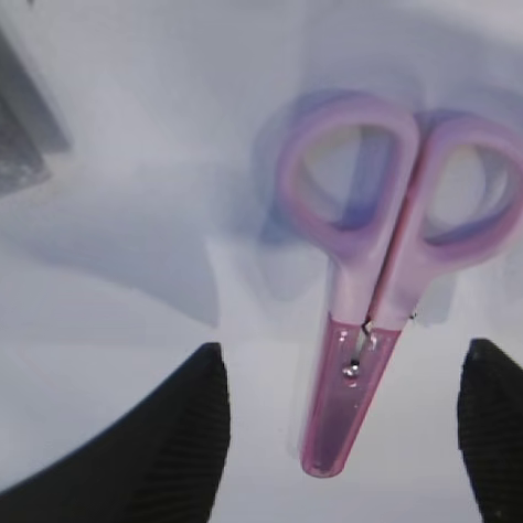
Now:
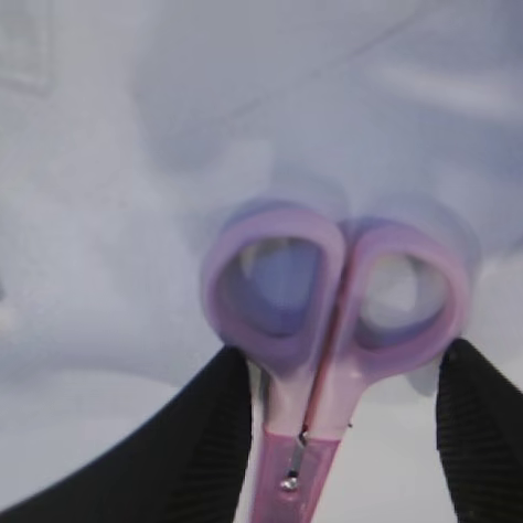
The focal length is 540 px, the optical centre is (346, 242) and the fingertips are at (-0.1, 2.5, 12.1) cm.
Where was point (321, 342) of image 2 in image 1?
[390, 232]
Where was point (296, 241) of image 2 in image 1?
[370, 132]
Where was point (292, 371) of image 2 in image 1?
[359, 260]
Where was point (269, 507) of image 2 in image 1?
[332, 391]
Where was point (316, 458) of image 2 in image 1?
[377, 348]
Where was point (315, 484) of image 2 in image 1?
[374, 374]
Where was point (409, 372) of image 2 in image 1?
[474, 268]
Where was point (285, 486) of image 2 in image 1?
[346, 373]
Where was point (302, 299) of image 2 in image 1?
[371, 190]
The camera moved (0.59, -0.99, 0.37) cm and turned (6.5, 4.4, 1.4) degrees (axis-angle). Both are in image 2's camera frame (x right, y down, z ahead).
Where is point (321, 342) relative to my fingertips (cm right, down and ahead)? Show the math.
In image 1: (390, 232)
Lens distortion: small
Corrected for the turn = (390, 232) rotated by (-6.5, -4.4, -1.4) degrees = (349, 293)
Disparity in y = 293 − 342 = -49 px
Pixels from centre = 293 − 242 = 51 px
Depth = (focal length × move down − pixels from centre × move ahead) / disparity = (540 × (-0.99) − 51 × 0.37) / (-49) = (-534.6 − 18.87) / (-49) = -553.47 / (-49) = 11.3 cm
Right of the camera = (x − centre x) × depth / focal length = (321 − 346) × 11.3 / 540 = -0.5 cm
Down from the camera = (y − centre y) × depth / focal length = (342 − 242) × 11.3 / 540 = 2.1 cm
From the fingertips = (right, down, depth) − fingertips = (-0.5, 2.1, 11.3) − (-0.1, 2.5, 12.1) = (-0.4, -0.4, -0.8) cm
Would closing now pinch that exact spot? yes
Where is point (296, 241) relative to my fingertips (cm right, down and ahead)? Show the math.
In image 1: (370, 132)
Lens distortion: small
Corrected for the turn = (370, 132) rotated by (-6.5, -4.4, -1.4) degrees = (327, 195)
Disparity in y = 195 − 241 = -46 px
Pixels from centre = 195 − 242 = -47 px
Depth = (focal length × move down − pixels from centre × move ahead) / disparity = (540 × (-0.99) − (-47) × 0.37) / (-46) = (-534.6 − (-17.39)) / (-46) = -517.21 / (-46) = 11.2 cm
Right of the camera = (x − centre x) × depth / focal length = (296 − 346) × 11.2 / 540 = -1.0 cm
Down from the camera = (y − centre y) × depth / focal length = (241 − 242) × 11.2 / 540 = 0.0 cm
From the fingertips = (right, down, depth) − fingertips = (-1.0, 0.0, 11.2) − (-0.1, 2.5, 12.1) = (-0.9, -2.5, -0.9) cm
Would closing now pinch that exact spot? no
